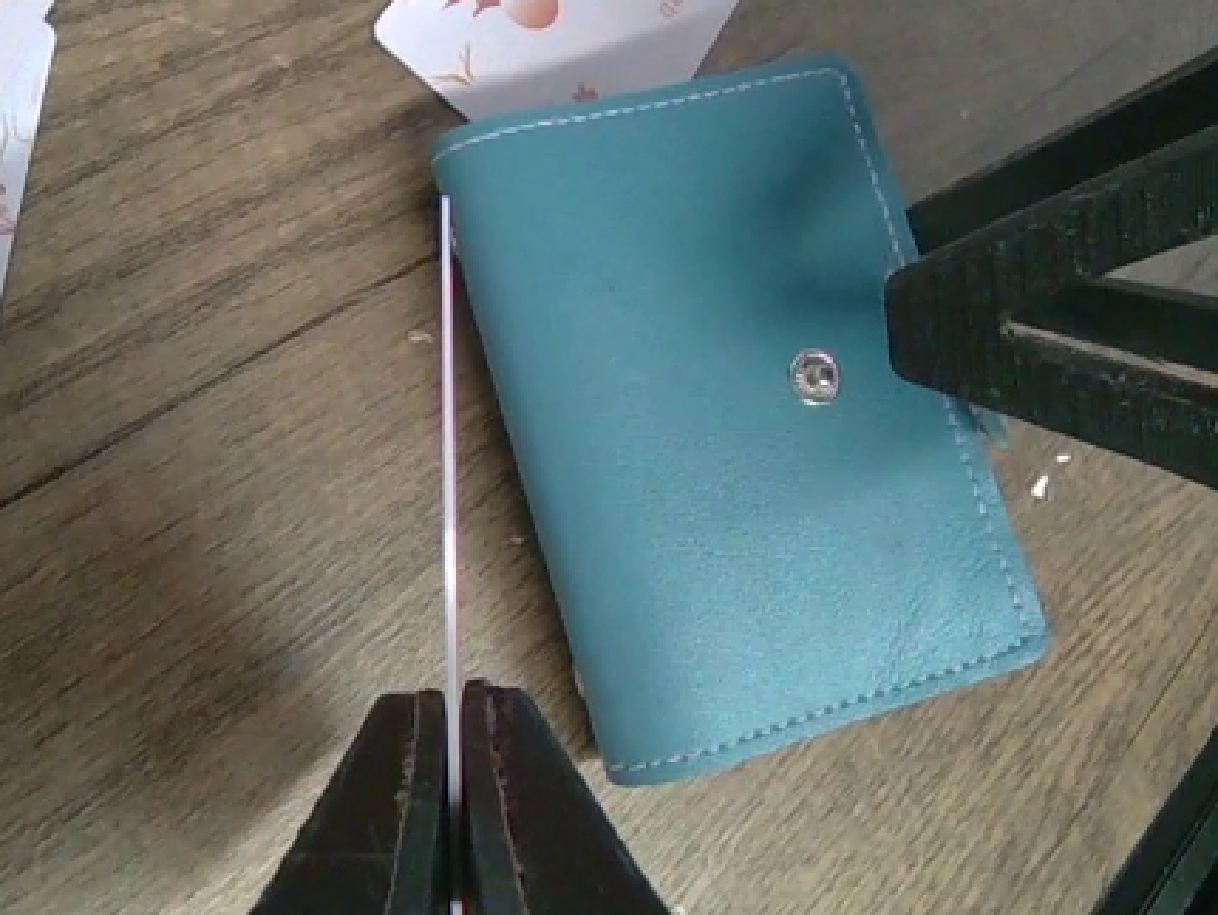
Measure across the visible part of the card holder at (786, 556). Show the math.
Real size ≈ 10.3 cm
Opposite edges: (640, 93), (834, 724)
Size in the image = √((834 - 640)² + (724 - 93)²) = 660 px
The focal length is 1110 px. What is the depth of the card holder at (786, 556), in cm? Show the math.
Depth = focal length × real size / size in the image = 1110 × 10.3 / 660 = 17.3 cm
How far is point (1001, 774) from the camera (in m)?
0.214
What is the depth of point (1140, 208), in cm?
13.1
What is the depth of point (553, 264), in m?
0.174
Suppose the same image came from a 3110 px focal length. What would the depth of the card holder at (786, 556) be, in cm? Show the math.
Depth = focal length × real size / size in the image = 3110 × 10.3 / 660 = 48.5 cm
